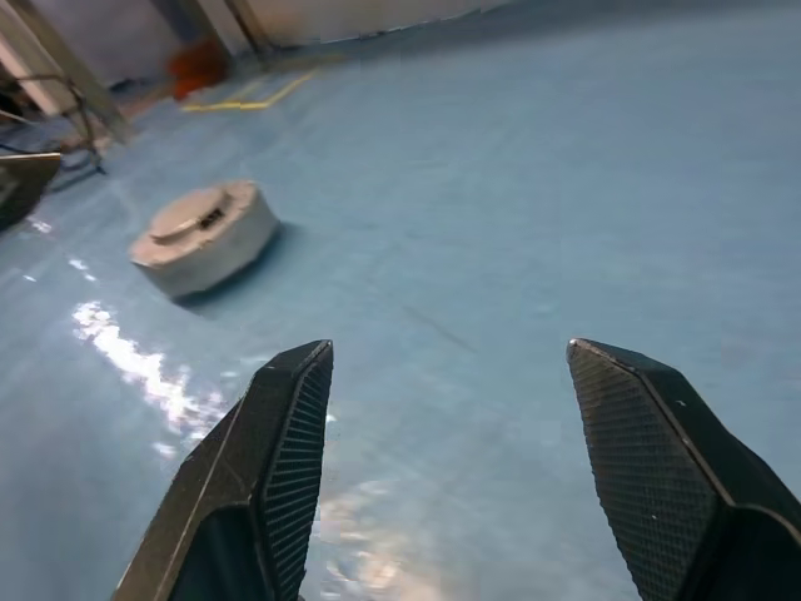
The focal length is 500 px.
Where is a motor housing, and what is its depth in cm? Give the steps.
Location: (203, 237)
Endpoints: (144, 274), (265, 199)
Apparent span = sqrt((265 - 144)^2 + (274 - 199)^2) = 142 px
Physical span: about 9.2 cm
Depth = focal length * physical span / apparent span = 500 * 9.2 / 142 = 32.4 cm
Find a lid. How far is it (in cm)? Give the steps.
Location: (194, 210)
Endpoints: (149, 234), (227, 195)
Apparent span = sqrt((227 - 149)^2 + (234 - 195)^2) = 87 px
Physical span: about 5.7 cm
Depth = focal length * physical span / apparent span = 500 * 5.7 / 87 = 32.8 cm
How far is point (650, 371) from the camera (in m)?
0.076
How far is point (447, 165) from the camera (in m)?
0.311
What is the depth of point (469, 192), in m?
0.277
